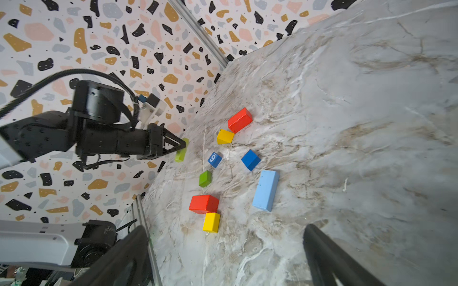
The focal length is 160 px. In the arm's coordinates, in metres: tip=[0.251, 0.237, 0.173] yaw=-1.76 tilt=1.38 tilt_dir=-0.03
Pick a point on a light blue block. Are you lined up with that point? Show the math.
Light blue block: pixel (263, 201)
Spot straight below the gripper: (319, 280)
Offset right in the image ≈ -0.040 m
Offset up in the image ≈ 0.095 m
Image right, in the arm's axes = (cos(yaw), sin(yaw)) = (cos(-1.76), sin(-1.76)) = (-0.188, -0.982)
Image up, in the arm's axes = (-sin(yaw), cos(yaw)) = (0.982, -0.188)
Move = offset right × image right + offset up × image up = -0.040 × (-0.188, -0.982) + 0.095 × (0.982, -0.188) = (0.101, 0.021) m
Goal = tip + move = (0.251, 0.237) + (0.101, 0.021) = (0.352, 0.258) m
Distance to move = √(0.101² + 0.021²) = 0.103 m
Lined up (within 0.02 m)? 0.103 ≥ 0.02, so no
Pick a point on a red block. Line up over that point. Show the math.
Red block: pixel (242, 118)
Spot straight below the gripper: (319, 280)
Offset right in the image ≈ -0.043 m
Offset up in the image ≈ 0.300 m
Image right, in the arm's axes = (cos(yaw), sin(yaw)) = (cos(-1.76), sin(-1.76)) = (-0.188, -0.982)
Image up, in the arm's axes = (-sin(yaw), cos(yaw)) = (0.982, -0.188)
Move = offset right × image right + offset up × image up = -0.043 × (-0.188, -0.982) + 0.300 × (0.982, -0.188) = (0.303, -0.014) m
Goal = tip + move = (0.251, 0.237) + (0.303, -0.014) = (0.554, 0.223) m
Distance to move = √(0.303² + (-0.014)²) = 0.303 m
Lined up before the move (within 0.02 m)? 0.303 ≥ 0.02, so no
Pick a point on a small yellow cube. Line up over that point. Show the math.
Small yellow cube: pixel (212, 217)
Spot straight below the gripper: (319, 280)
Offset right in the image ≈ -0.153 m
Offset up in the image ≈ 0.108 m
Image right, in the arm's axes = (cos(yaw), sin(yaw)) = (cos(-1.76), sin(-1.76)) = (-0.188, -0.982)
Image up, in the arm's axes = (-sin(yaw), cos(yaw)) = (0.982, -0.188)
Move = offset right × image right + offset up × image up = -0.153 × (-0.188, -0.982) + 0.108 × (0.982, -0.188) = (0.135, 0.130) m
Goal = tip + move = (0.251, 0.237) + (0.135, 0.130) = (0.386, 0.367) m
Distance to move = √(0.135² + 0.130²) = 0.187 m
Lined up before the move (within 0.02 m)? 0.187 ≥ 0.02, so no
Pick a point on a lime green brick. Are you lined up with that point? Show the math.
Lime green brick: pixel (205, 176)
Spot straight below the gripper: (319, 280)
Offset right in the image ≈ -0.178 m
Offset up in the image ≈ 0.211 m
Image right, in the arm's axes = (cos(yaw), sin(yaw)) = (cos(-1.76), sin(-1.76)) = (-0.188, -0.982)
Image up, in the arm's axes = (-sin(yaw), cos(yaw)) = (0.982, -0.188)
Move = offset right × image right + offset up × image up = -0.178 × (-0.188, -0.982) + 0.211 × (0.982, -0.188) = (0.241, 0.135) m
Goal = tip + move = (0.251, 0.237) + (0.241, 0.135) = (0.492, 0.372) m
Distance to move = √(0.241² + 0.135²) = 0.276 m
Lined up (within 0.02 m)? 0.276 ≥ 0.02, so no
